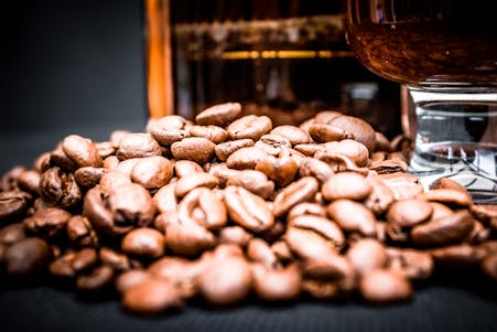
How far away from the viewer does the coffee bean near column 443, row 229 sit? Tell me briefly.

148 mm, roughly.

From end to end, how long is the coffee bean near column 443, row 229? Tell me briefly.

around 11 mm

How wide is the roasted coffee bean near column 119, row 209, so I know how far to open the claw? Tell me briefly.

9 mm wide.

